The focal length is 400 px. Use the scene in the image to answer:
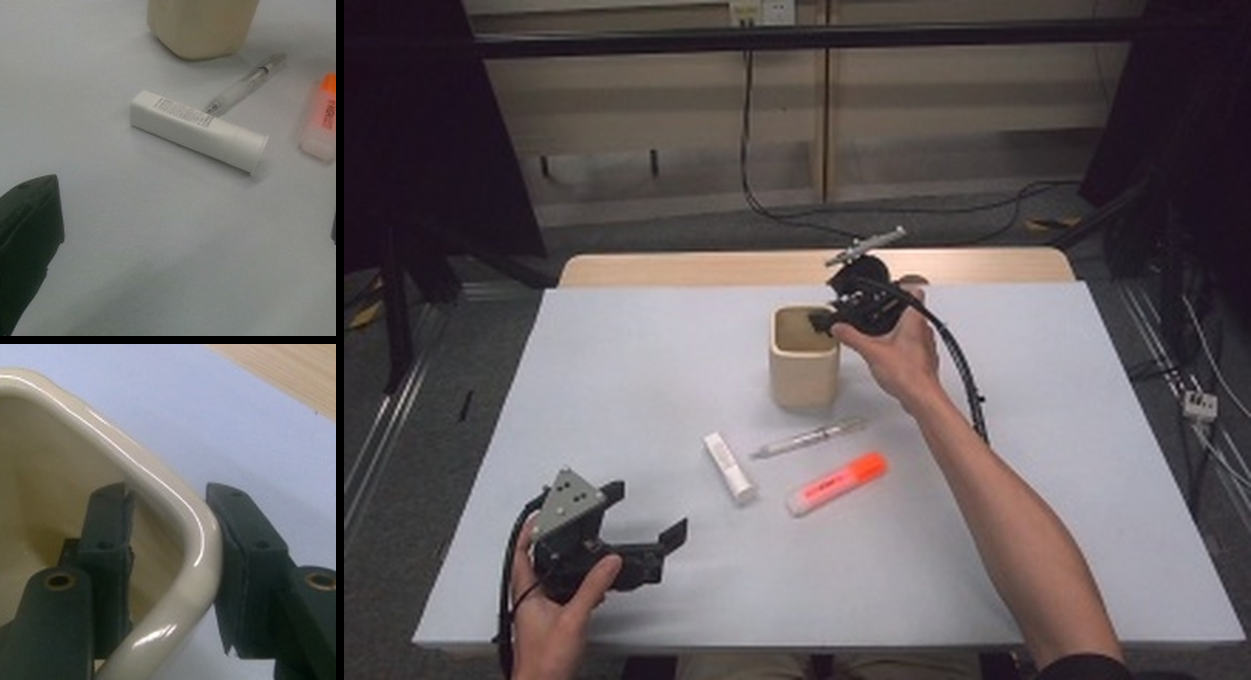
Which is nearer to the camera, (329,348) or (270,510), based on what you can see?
(270,510)

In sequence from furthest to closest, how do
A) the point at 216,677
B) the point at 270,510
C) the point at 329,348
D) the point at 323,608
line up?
the point at 329,348, the point at 270,510, the point at 216,677, the point at 323,608

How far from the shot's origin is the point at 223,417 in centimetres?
23.3

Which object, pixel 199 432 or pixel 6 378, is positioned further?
pixel 199 432

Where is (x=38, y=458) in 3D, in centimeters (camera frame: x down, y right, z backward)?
(-1.4, -3.4, -10.3)

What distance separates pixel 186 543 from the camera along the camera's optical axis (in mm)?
69

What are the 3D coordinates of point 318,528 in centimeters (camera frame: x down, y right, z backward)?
(0.8, 7.2, -20.4)

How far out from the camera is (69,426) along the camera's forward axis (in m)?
0.08

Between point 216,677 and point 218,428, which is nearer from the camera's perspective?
point 216,677

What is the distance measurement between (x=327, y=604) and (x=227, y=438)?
0.17 metres

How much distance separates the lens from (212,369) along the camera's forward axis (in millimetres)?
250

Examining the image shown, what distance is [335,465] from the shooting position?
8.72 inches

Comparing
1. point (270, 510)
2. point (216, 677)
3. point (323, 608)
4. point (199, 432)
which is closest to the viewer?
point (323, 608)

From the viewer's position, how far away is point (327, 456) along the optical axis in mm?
224

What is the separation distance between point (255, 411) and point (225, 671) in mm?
141

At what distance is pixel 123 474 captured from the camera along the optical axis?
0.08 m

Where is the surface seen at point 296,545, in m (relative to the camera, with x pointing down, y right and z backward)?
(0.016, 0.060, -0.200)

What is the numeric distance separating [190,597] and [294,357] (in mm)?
270

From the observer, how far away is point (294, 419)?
235 millimetres

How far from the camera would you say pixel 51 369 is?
0.24 metres

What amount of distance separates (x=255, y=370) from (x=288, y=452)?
0.09m

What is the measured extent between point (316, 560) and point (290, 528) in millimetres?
19

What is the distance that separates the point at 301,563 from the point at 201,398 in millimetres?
109
